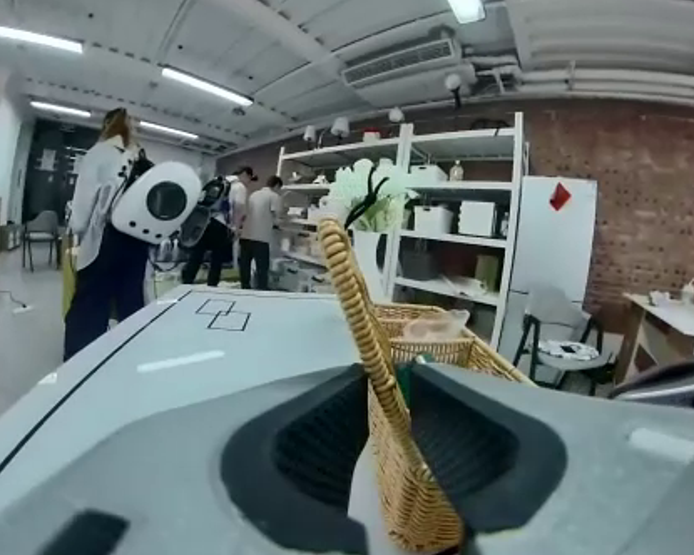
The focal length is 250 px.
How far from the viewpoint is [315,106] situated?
3.650 metres

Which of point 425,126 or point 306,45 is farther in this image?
point 425,126

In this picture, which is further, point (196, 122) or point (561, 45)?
point (196, 122)

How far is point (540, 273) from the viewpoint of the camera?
4.814 feet

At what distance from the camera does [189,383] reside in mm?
292

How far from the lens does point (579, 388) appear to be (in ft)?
4.541

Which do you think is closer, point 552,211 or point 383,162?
point 552,211

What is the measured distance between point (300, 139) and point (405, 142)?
2823 millimetres

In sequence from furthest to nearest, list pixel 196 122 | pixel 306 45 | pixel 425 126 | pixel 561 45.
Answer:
pixel 196 122 > pixel 425 126 > pixel 306 45 > pixel 561 45

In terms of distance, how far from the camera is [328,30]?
6.081 ft

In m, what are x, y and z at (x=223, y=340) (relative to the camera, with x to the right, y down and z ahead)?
(-0.209, 0.108, 0.418)

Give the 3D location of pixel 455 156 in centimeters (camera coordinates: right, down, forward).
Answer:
(109.7, -124.3, 223.5)

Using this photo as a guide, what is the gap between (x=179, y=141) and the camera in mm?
4877

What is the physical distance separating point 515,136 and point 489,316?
1621 mm

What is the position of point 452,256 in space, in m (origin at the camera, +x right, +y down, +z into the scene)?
(1.071, -0.200, 2.421)

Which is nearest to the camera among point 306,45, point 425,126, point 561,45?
point 561,45

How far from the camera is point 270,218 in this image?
2.942 metres

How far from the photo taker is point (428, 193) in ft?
7.181

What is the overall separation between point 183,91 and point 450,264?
4.846 m

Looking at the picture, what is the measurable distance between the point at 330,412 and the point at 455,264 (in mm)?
2580

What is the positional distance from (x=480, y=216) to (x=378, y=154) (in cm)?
145.9

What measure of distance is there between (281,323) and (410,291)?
2.262 meters

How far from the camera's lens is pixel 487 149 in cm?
188.1
